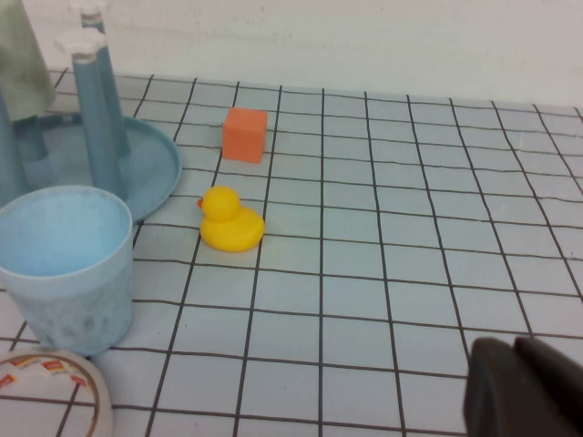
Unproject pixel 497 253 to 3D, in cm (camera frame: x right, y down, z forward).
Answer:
(15.9, 2.2, 41.4)

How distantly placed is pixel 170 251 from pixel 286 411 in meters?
0.141

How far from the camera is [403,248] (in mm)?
409

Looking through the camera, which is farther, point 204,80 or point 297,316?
point 204,80

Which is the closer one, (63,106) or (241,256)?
(241,256)

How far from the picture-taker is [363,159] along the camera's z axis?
48.8 centimetres

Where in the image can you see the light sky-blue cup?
(67, 268)

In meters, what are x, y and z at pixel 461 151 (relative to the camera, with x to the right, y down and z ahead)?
(0.164, -0.068, 0.513)

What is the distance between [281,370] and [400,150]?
0.263m

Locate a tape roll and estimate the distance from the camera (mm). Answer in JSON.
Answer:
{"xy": [50, 386], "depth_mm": 301}

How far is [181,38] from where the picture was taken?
1.783 ft

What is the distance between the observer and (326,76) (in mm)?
569

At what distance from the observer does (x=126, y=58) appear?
0.556 meters

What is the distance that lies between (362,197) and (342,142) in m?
0.078

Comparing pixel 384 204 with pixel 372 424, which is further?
pixel 384 204

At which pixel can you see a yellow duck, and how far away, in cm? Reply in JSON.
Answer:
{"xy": [230, 220], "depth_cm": 38.5}

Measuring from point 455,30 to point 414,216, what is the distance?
21.5 cm

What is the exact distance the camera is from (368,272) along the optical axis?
38.7 cm

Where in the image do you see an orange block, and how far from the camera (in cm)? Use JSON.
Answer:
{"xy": [245, 134], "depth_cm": 45.3}

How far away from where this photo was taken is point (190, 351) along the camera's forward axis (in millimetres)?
325

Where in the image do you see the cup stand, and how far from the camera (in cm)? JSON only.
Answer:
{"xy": [137, 165], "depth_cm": 45.0}

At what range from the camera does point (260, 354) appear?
0.328m
